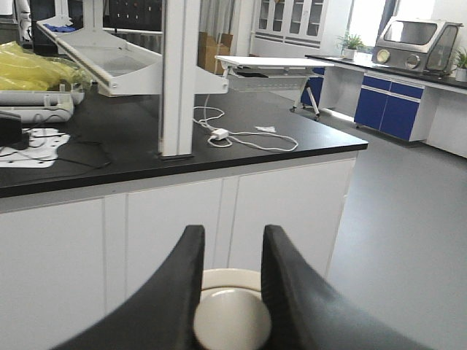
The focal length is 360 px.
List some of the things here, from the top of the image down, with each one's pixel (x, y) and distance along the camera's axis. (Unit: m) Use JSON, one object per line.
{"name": "white plastic part", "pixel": [220, 133], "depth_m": 1.187}
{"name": "white plastic part", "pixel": [228, 278], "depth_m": 0.135}
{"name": "white plastic part", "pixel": [230, 319], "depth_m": 0.088}

